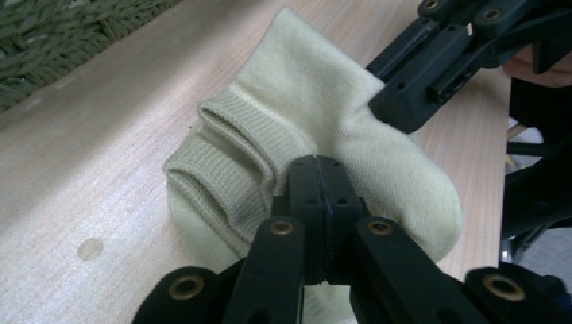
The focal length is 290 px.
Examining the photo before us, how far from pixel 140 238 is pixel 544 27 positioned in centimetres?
14.5

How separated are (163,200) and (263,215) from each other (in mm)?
35

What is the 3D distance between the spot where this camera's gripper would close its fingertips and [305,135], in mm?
23

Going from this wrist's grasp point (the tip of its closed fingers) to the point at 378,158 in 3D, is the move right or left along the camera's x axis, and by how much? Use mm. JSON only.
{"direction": "right", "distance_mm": 18}

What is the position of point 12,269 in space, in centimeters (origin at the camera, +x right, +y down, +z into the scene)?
(-7.3, 2.8, 7.7)

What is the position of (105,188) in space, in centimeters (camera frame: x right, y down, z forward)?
(-5.8, 0.8, 9.3)

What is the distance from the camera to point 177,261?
89 mm

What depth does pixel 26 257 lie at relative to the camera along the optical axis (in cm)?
7.9

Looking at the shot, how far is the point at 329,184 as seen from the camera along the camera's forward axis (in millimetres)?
78

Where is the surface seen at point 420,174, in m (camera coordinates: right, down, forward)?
(0.038, 0.004, 0.084)

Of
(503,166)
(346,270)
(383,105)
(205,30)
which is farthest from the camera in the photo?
(503,166)

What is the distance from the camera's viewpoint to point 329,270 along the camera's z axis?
7.2 cm

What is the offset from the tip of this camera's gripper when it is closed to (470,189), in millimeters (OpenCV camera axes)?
(91, 8, 46)

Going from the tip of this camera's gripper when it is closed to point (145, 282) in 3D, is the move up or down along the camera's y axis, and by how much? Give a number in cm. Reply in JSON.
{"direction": "down", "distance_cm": 2.9}

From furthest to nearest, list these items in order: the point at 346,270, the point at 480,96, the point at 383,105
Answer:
the point at 480,96
the point at 383,105
the point at 346,270

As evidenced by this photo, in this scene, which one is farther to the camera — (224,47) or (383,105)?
(224,47)

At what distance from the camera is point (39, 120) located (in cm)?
9.4

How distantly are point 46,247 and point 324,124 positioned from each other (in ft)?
0.293

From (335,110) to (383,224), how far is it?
4.2 centimetres

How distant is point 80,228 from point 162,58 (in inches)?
2.82

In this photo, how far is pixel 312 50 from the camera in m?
0.094

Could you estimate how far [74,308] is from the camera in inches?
3.10

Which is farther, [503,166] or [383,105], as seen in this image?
[503,166]

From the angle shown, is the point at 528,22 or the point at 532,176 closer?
the point at 528,22

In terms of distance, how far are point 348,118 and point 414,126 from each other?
0.030 metres

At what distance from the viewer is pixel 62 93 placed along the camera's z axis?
0.327ft

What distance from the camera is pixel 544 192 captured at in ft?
1.001
